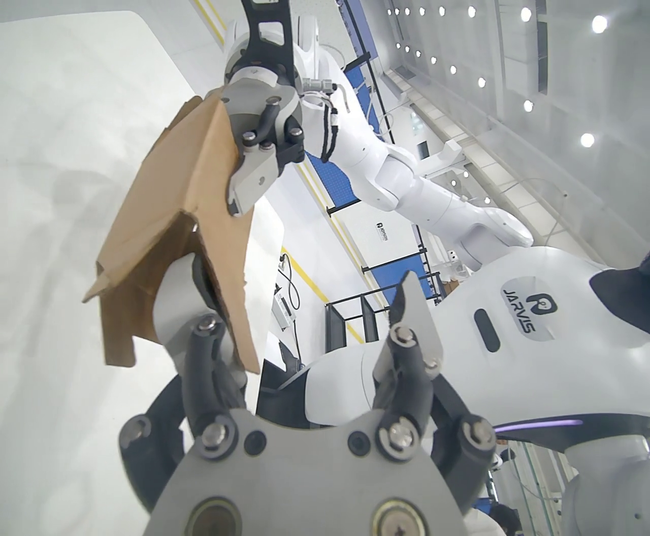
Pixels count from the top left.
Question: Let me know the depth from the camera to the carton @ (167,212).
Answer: approximately 9.3 cm

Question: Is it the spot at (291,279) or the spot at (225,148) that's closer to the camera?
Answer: the spot at (225,148)

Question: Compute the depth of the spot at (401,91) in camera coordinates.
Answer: approximately 545.1 cm

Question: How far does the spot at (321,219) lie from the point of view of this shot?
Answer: approximately 324.2 cm

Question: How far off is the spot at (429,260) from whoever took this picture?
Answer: approximately 411.9 cm

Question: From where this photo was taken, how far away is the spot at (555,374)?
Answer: approximately 27.7 cm

